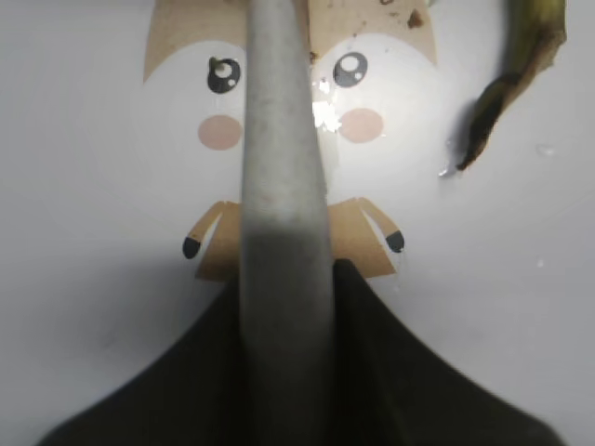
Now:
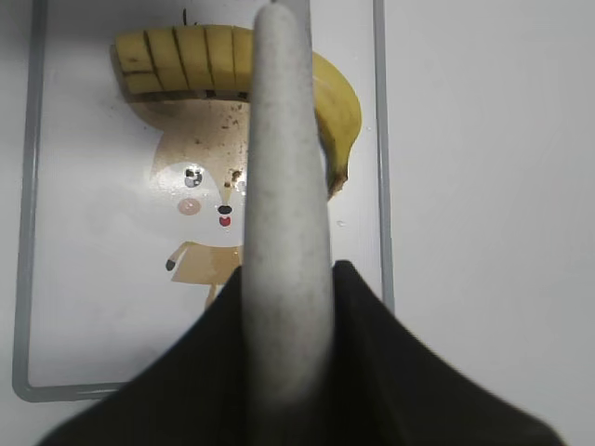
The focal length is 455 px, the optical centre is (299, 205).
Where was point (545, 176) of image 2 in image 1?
out of view
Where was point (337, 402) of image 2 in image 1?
on the gripper
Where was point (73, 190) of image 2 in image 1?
[15, 113]
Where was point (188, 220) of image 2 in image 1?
[220, 160]
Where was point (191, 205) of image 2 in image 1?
[222, 130]
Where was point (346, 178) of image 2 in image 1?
[563, 37]
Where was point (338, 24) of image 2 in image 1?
out of view
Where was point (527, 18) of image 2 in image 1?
out of view
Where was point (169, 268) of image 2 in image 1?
[190, 253]
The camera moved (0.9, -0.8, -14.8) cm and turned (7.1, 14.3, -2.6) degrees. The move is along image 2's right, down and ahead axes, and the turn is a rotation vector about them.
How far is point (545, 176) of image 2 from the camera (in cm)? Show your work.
Match in image 1: out of view, so can't triangulate
Depth by eye ~ 32.9 cm
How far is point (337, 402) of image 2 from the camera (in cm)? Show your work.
Match in image 1: it moves with the camera, so can't triangulate
Depth by eye ~ 9.4 cm
